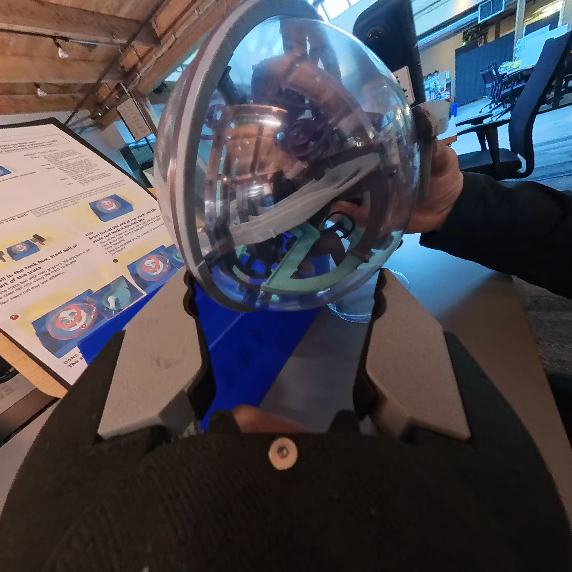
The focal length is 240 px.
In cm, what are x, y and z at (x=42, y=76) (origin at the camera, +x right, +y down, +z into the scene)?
(-384.4, -330.8, 378.7)

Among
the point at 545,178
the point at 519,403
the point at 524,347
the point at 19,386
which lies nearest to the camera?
the point at 519,403

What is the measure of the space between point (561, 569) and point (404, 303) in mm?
71

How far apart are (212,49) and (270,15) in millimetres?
31

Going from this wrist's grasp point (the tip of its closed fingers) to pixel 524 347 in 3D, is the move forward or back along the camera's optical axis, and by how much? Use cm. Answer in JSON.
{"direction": "forward", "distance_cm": 5.5}

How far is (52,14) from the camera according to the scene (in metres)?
3.07

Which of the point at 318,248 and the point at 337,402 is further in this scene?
the point at 337,402

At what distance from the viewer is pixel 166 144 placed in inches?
3.50

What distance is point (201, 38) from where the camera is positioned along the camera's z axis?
3860 millimetres

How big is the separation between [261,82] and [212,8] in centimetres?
547.7

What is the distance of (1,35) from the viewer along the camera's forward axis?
3145 mm

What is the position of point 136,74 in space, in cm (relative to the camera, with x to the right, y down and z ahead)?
(-288.4, -409.9, 464.1)

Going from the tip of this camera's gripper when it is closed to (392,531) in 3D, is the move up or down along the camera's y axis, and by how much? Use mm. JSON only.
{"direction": "down", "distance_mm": 56}

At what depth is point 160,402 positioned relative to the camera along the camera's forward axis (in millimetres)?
63

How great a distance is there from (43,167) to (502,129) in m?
4.92

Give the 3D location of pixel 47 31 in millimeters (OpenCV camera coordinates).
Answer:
(-3036, -3244, 3055)

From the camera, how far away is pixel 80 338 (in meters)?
0.32

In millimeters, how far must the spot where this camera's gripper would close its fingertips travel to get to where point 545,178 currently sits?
3198

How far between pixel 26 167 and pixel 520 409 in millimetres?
684

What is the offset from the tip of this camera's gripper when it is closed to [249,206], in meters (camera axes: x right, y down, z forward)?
(-0.014, -0.017, -0.056)

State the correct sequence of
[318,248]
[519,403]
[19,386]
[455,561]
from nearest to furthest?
[455,561] < [318,248] < [519,403] < [19,386]

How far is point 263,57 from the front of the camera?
3.50 inches

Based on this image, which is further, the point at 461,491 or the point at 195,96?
the point at 195,96

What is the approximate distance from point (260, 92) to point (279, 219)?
4.7 centimetres

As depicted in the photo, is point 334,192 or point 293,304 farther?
point 293,304

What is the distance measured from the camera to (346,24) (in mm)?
4715

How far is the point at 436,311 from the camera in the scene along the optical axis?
272 millimetres
